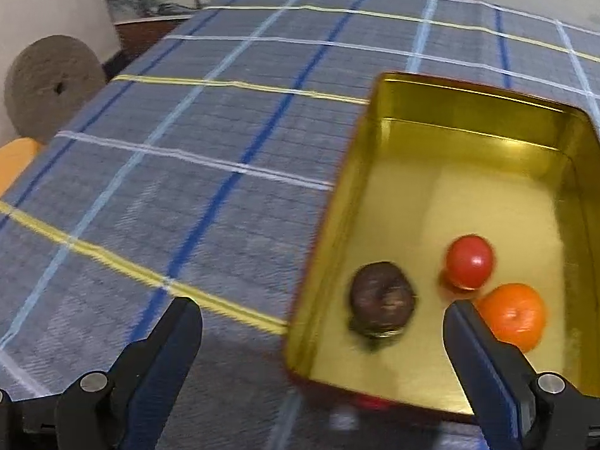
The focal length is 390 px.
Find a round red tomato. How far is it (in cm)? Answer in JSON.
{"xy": [468, 257], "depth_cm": 20.0}
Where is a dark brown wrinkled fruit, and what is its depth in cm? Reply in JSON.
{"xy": [383, 300], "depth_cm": 18.7}
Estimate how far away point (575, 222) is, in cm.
23.9
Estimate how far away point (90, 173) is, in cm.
30.7
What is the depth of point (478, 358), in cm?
8.4
